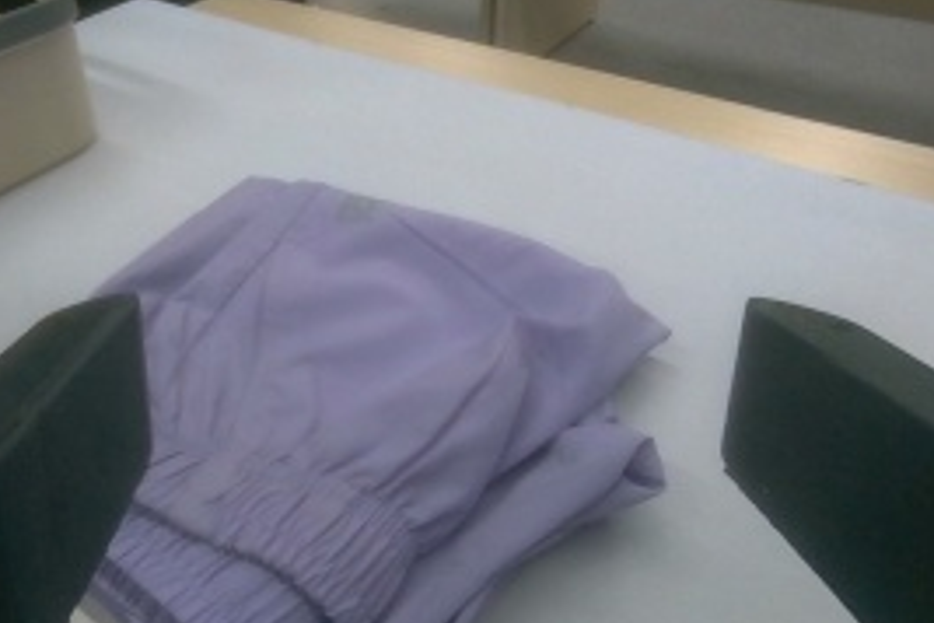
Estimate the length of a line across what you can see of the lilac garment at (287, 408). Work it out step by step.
Real size ≈ 19.3 cm
Endpoints: (100, 594), (474, 225)
Size in the image = √((474 − 100)² + (594 − 225)²) = 525 px
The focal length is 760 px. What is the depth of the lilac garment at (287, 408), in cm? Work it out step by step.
Distance from the camera = focal length × real size / size in the image = 760 × 19.3 / 525 = 27.9 cm
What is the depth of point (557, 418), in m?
0.247
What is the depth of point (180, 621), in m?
0.191
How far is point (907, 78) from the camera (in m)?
1.957
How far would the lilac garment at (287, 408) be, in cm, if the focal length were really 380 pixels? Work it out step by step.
Distance from the camera = focal length × real size / size in the image = 380 × 19.3 / 525 = 14.0 cm
